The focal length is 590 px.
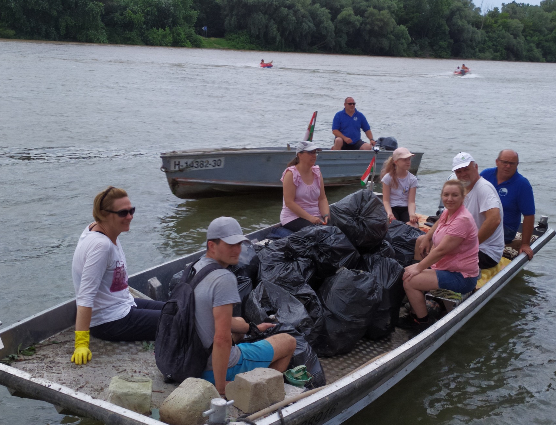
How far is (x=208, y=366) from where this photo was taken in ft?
11.7

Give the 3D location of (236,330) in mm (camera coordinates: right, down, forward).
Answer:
(-253, 721, 3616)

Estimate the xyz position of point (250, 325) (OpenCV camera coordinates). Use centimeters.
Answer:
(-19, 78, 411)

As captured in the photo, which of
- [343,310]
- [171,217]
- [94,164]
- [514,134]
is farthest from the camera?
[514,134]

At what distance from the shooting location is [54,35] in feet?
196

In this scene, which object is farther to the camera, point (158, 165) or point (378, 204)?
point (158, 165)

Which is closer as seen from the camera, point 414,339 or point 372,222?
point 414,339

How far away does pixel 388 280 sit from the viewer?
5135mm

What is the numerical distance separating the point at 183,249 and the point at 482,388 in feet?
14.7

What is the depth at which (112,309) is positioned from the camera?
161 inches

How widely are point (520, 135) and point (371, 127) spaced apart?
5261 millimetres

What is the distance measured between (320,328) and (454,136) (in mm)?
16542

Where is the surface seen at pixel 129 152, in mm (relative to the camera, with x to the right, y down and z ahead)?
(-3639, -1472, 14437)

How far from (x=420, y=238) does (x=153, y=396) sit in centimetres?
307

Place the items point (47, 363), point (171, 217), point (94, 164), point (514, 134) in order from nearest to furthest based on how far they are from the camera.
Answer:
point (47, 363) → point (171, 217) → point (94, 164) → point (514, 134)

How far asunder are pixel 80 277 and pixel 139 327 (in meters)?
0.57

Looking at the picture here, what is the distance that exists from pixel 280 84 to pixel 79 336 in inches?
1222

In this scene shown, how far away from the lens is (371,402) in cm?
463

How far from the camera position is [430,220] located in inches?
286

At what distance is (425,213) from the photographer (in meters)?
10.6

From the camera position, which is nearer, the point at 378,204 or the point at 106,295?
the point at 106,295

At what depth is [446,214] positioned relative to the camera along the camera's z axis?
16.9 ft

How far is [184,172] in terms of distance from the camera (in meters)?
9.62
